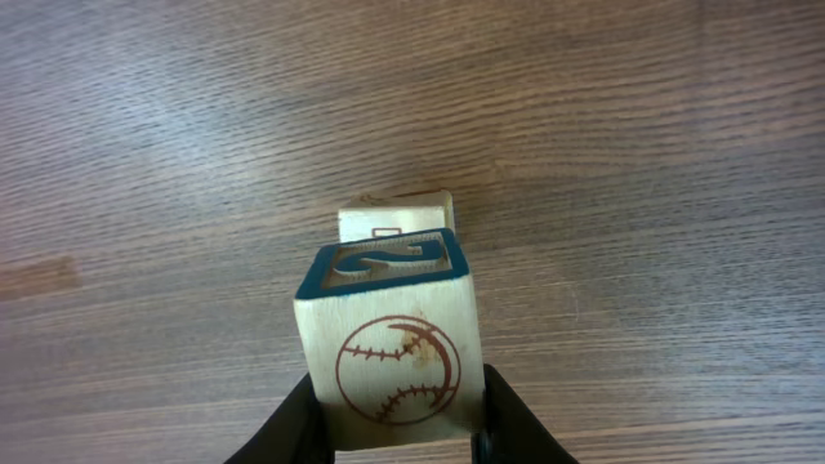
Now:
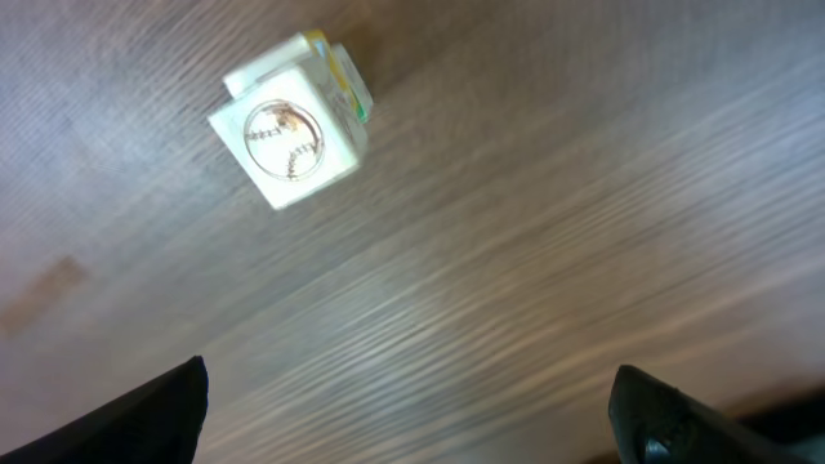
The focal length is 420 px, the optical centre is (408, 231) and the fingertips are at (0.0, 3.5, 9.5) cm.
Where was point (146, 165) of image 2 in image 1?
[198, 212]
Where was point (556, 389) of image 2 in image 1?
out of view
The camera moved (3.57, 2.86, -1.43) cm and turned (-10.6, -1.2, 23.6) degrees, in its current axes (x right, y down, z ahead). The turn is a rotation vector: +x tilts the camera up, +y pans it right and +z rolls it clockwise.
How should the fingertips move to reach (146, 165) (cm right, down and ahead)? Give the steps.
In image 1: (198, 212)
Lens distortion: small
With the camera's turn undone = (198, 212) rotated by (10.6, 1.2, -23.6) degrees = (202, 220)
Parallax in x = 202 - 146 = 56 px
Pixels from centre = 202 - 408 = -206 px
Depth = (focal length * move right - pixels from centre * move ahead) / parallax = (420 * 3.57 - (-206) * (-1.43)) / 56 = (1499.4 - 294.58) / 56 = 1204.82 / 56 = 21.5 cm
Right of the camera: about -13.6 cm
Down from the camera: about -3.4 cm
Offset = (right, down, depth) - fingertips = (-13.6, -3.4, 21.5) - (0.0, 3.5, 9.5) = (-13.6, -6.9, 12.0) cm
Between the fingers? no
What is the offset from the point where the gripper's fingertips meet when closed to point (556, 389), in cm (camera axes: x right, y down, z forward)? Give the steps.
In image 1: out of view, so can't triangulate
Depth: about 28.1 cm
Right of the camera: about 10.0 cm
Down from the camera: about 10.7 cm
Offset = (right, down, depth) - fingertips = (10.0, 10.7, 28.1) - (0.0, 3.5, 9.5) = (10.0, 7.2, 18.6) cm
Between the fingers? no
